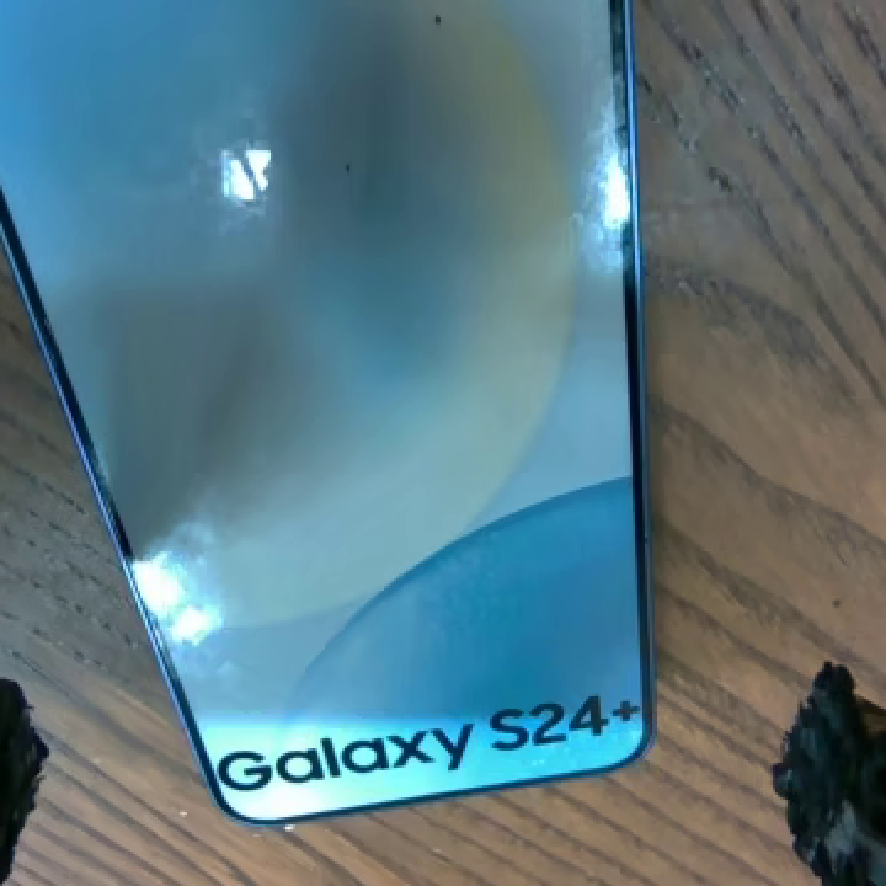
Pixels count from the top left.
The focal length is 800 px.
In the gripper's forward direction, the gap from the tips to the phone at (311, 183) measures 3 cm.
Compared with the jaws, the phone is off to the left.
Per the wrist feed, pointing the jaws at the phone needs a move up.
